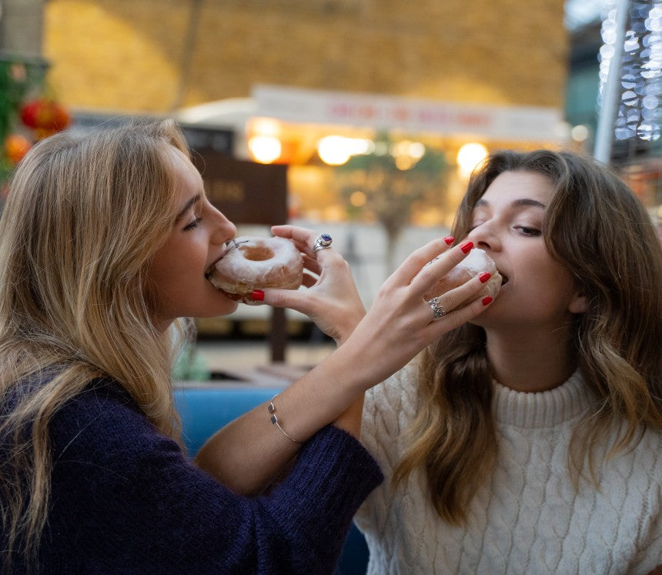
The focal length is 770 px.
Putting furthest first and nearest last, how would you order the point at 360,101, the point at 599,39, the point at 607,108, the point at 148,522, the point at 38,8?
the point at 599,39, the point at 360,101, the point at 38,8, the point at 607,108, the point at 148,522

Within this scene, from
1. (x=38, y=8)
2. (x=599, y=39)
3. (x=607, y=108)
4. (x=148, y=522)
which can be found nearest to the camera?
(x=148, y=522)

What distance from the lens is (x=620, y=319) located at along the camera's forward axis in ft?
5.29

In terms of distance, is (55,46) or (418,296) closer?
(418,296)

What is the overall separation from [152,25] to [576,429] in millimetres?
10607

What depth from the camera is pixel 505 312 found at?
1561mm

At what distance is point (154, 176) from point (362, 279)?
7.51 m

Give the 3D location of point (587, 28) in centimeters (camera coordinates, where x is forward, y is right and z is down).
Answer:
(1661, 554, -558)

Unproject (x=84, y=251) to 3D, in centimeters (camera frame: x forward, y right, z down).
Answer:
(132, -42, -6)

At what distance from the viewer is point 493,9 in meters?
12.7

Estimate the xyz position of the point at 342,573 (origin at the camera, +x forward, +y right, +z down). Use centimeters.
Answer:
(212, 3, 79)

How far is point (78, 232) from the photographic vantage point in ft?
4.35

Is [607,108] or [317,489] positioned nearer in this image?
[317,489]

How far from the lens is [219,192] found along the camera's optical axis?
10.5 feet

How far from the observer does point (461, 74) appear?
12523 mm

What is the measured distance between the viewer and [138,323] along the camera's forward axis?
1358mm

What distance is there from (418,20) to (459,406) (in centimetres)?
1160

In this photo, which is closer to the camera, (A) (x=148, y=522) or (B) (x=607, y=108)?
(A) (x=148, y=522)

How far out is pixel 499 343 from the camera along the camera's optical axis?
1662 millimetres

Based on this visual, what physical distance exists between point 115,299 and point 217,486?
1.20ft

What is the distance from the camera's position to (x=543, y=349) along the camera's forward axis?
1.66 meters

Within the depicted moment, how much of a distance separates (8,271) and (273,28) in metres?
10.9

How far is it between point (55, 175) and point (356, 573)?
4.55 ft
